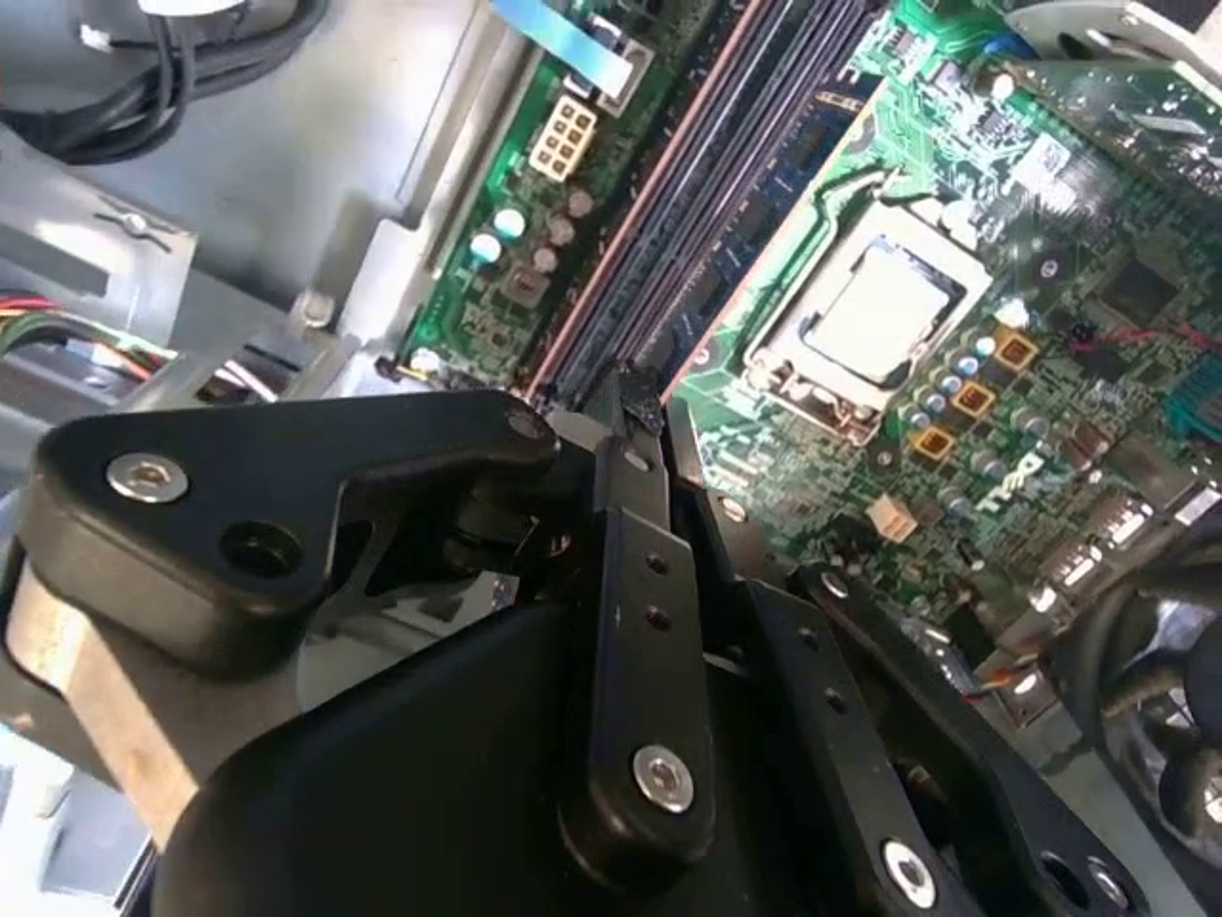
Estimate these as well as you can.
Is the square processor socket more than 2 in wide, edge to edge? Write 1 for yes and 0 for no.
1

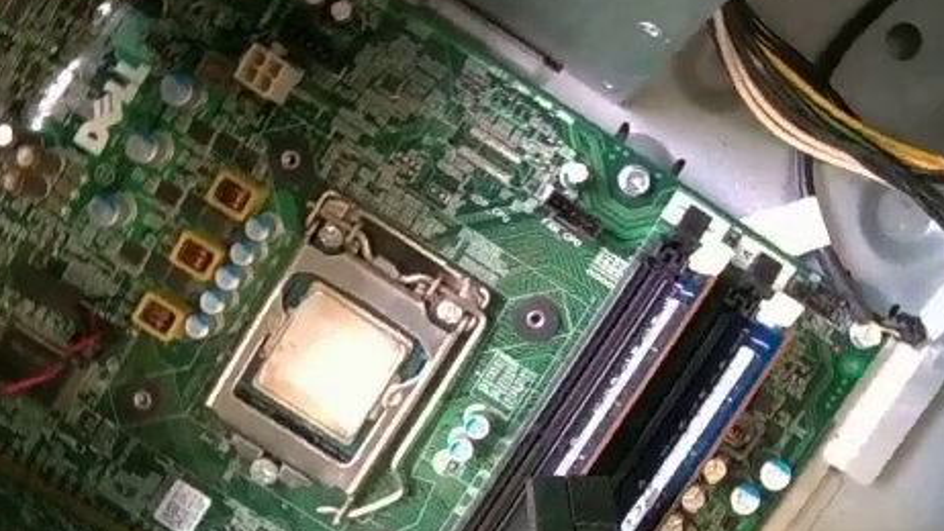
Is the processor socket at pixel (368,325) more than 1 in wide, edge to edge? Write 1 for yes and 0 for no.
1

